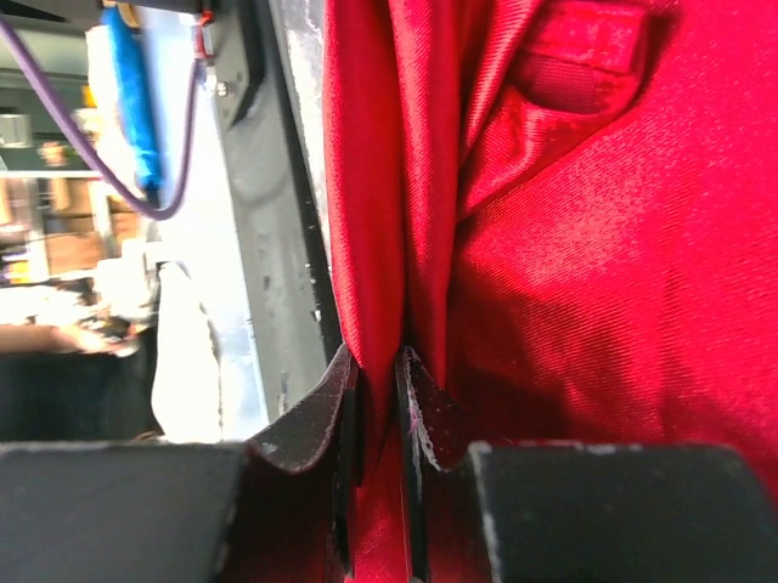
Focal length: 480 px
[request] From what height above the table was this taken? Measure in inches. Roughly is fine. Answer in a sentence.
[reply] The camera is at 4 inches.
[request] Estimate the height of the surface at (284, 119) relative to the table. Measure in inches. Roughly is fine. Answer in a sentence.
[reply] Its height is 0 inches.
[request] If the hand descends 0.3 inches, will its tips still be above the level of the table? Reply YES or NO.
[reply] YES
